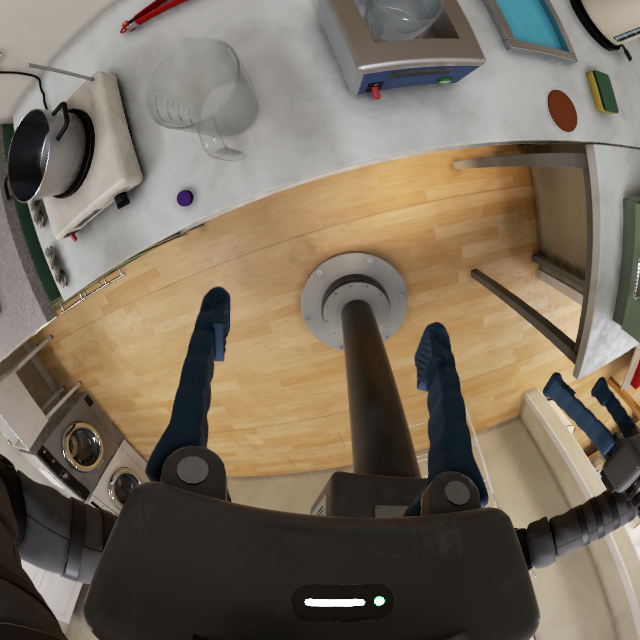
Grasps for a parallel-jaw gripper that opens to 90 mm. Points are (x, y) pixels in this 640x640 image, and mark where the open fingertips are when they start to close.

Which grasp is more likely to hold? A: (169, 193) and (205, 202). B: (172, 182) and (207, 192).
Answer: A

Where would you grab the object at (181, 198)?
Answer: [[185, 183], [187, 212]]

